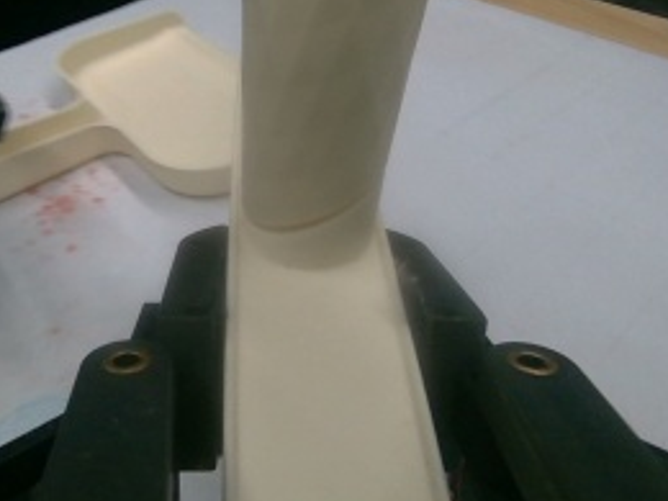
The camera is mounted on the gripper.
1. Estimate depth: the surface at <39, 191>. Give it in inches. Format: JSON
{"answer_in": 10.3}
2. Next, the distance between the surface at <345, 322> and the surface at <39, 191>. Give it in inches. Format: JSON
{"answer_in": 9.2}
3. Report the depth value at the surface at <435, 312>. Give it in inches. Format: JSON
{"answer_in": 3.3}
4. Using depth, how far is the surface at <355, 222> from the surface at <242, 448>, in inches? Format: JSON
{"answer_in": 1.6}
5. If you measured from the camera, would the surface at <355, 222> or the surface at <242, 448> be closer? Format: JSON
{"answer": "surface at <242, 448>"}
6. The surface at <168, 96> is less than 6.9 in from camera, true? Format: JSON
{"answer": false}
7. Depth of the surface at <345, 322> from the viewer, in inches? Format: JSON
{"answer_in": 3.4}
